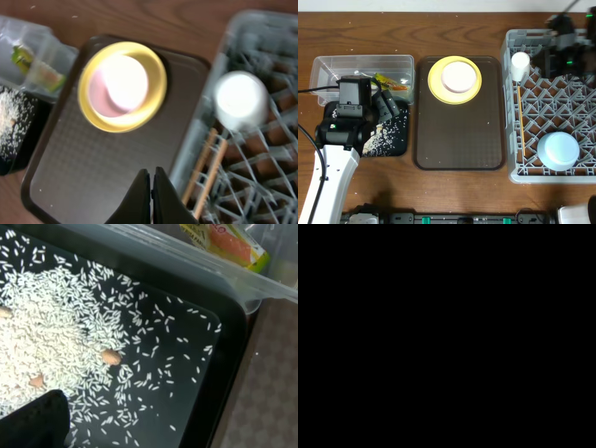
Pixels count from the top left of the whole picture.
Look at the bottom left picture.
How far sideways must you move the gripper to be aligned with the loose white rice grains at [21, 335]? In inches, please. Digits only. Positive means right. -5.5
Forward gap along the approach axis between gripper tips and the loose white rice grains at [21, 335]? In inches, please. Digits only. 5.2
